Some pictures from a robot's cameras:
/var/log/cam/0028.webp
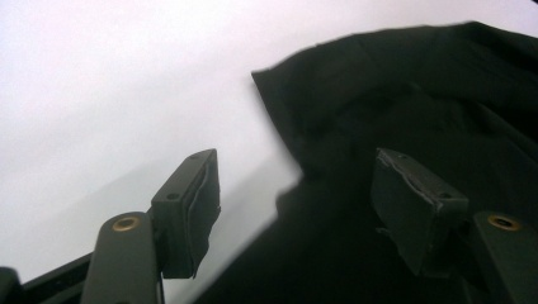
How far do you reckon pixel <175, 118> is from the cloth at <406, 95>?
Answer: Roughly 165 millimeters.
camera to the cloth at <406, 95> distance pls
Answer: That's 205 millimeters.
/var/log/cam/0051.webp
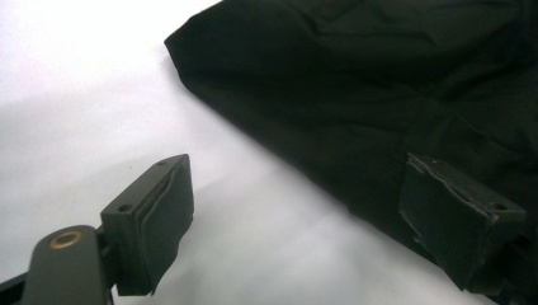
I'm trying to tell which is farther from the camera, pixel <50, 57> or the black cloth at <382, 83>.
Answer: Farther: the black cloth at <382, 83>
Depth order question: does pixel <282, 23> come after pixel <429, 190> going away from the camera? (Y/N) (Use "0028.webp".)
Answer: Y
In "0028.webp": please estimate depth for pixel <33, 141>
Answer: Somewhere near 127 millimeters.
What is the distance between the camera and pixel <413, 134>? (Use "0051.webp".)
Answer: The depth is 141 millimeters.
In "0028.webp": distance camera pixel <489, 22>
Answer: 278 millimeters.
